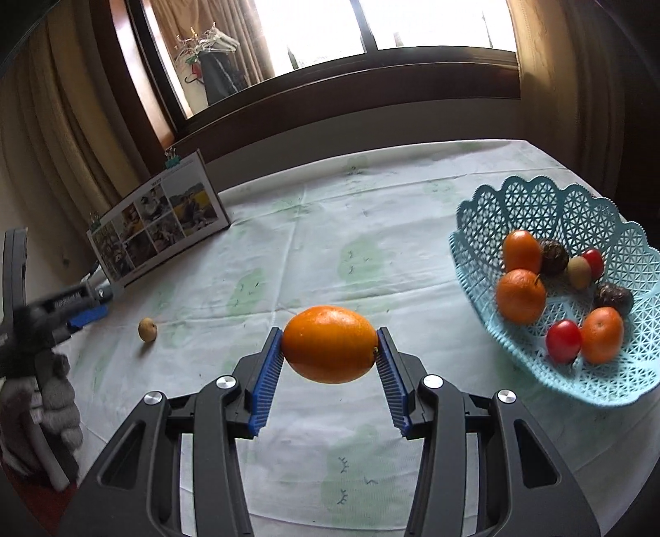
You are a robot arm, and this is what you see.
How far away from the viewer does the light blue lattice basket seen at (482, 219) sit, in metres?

About 0.182 metres from the camera.

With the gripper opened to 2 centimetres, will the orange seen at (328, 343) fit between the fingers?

no

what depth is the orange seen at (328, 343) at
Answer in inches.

Its depth is about 4.0 inches.

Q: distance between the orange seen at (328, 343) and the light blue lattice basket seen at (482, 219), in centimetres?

Close to 17.0 centimetres.

